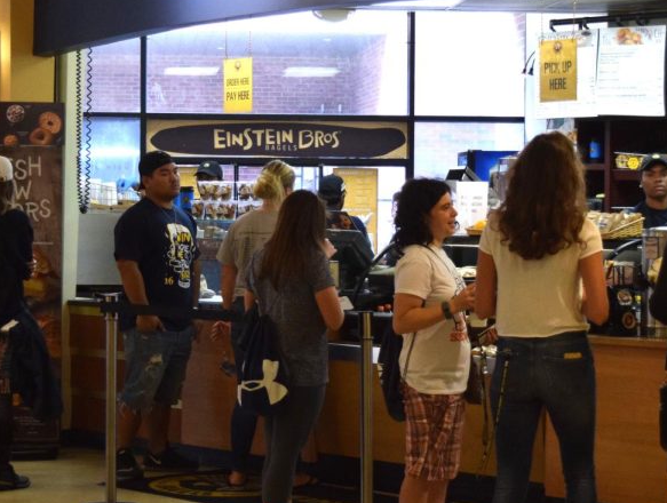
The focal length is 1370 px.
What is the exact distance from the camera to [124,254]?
22.2 feet

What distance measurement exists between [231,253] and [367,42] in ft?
18.7

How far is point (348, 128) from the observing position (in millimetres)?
11919

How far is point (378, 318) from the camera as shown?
663 centimetres

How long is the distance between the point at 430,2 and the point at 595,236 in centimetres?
383

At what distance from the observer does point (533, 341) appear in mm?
4109

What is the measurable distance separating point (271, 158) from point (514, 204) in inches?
307

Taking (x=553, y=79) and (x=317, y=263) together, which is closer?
(x=317, y=263)

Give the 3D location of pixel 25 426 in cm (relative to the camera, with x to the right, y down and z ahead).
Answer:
(-174, 99, 776)

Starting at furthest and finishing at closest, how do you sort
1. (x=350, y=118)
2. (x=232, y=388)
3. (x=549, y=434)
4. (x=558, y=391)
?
(x=350, y=118)
(x=232, y=388)
(x=549, y=434)
(x=558, y=391)

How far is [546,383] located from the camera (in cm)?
409

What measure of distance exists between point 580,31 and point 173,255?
3.61 metres

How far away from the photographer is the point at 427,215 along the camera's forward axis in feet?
15.1

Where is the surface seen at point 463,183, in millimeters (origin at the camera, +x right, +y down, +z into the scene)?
(806, -420, 8432)

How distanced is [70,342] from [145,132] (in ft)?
12.7

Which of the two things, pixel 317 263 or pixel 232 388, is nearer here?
pixel 317 263

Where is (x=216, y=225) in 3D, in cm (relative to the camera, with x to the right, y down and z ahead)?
(-67, -15, 783)

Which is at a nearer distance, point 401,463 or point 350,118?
point 401,463

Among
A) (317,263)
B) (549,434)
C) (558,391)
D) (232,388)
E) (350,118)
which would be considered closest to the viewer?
(558,391)

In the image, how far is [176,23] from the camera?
795 cm

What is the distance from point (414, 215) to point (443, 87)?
298 inches

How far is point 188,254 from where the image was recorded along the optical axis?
6958 mm

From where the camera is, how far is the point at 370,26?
39.6 feet
